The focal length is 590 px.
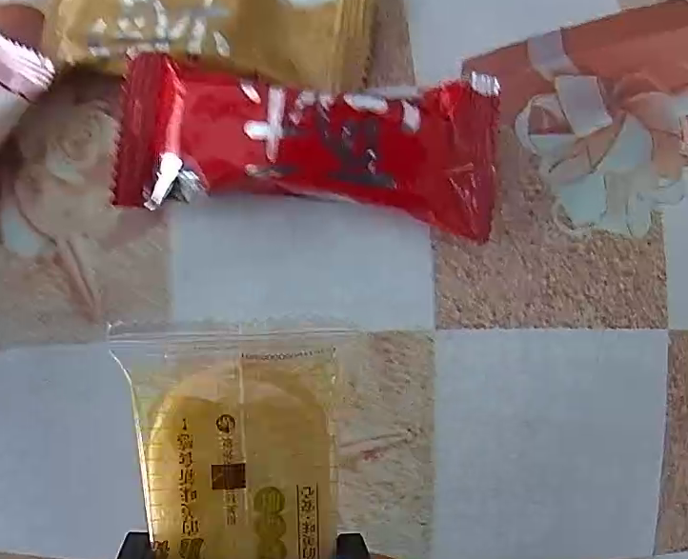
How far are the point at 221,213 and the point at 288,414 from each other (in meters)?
0.062

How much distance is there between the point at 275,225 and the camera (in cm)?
14.6

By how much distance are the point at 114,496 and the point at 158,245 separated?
69 millimetres

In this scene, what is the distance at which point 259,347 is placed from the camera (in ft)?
0.356

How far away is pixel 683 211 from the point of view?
14.2 cm

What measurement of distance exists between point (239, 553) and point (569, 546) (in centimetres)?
8.8

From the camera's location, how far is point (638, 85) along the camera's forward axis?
146 millimetres

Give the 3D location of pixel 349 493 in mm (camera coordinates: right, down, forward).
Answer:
(2, 52, 139)

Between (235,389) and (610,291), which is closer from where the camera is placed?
(235,389)

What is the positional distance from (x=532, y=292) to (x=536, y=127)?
0.142 feet

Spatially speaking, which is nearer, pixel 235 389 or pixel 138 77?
pixel 235 389

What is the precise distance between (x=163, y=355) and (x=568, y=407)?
9.8 centimetres

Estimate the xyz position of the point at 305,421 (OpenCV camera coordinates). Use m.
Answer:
(-0.007, 0.026, 0.108)

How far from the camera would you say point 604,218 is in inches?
5.62

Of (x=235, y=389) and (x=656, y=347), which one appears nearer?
(x=235, y=389)

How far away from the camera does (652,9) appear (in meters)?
0.148

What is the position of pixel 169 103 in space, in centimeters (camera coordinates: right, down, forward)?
(-4.0, -4.4, 13.5)

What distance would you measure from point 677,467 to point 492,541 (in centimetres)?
5.6

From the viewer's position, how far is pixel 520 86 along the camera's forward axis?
0.483 feet

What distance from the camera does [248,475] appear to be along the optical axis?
105 mm

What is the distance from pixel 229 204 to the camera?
147mm
